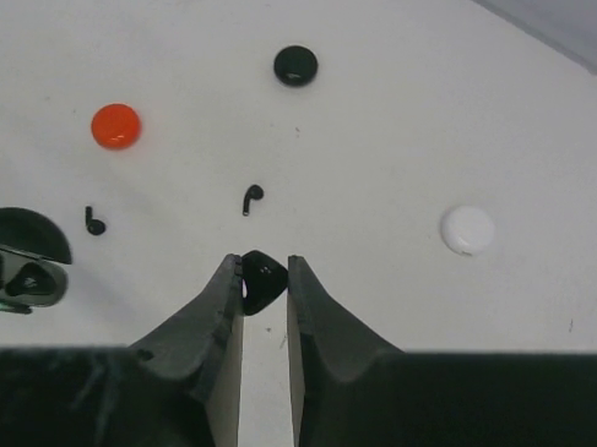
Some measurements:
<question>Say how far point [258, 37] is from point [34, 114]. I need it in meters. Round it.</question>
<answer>0.26 m</answer>
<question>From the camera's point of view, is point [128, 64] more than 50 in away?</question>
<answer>nope</answer>
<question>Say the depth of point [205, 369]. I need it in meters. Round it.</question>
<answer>0.07 m</answer>
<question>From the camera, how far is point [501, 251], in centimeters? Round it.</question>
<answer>47 cm</answer>
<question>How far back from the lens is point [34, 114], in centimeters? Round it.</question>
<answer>48 cm</answer>
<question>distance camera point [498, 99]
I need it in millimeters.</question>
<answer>540 mm</answer>
